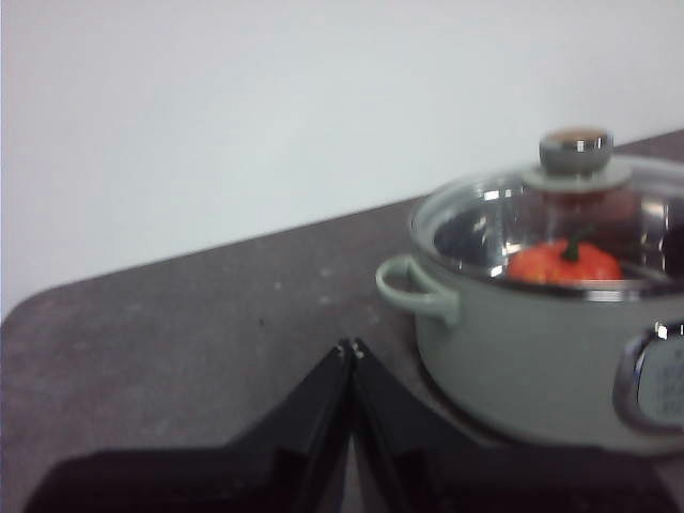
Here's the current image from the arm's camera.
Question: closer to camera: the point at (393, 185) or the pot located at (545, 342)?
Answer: the pot located at (545, 342)

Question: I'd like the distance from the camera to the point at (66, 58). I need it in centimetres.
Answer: 65.0 centimetres

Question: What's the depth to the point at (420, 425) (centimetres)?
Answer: 8.6 centimetres

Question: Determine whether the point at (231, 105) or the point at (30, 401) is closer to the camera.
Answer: the point at (30, 401)

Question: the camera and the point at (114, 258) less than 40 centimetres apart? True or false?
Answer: false

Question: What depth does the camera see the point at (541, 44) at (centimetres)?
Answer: 82.6 centimetres

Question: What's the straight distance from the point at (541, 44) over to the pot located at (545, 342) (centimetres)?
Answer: 71.7 centimetres

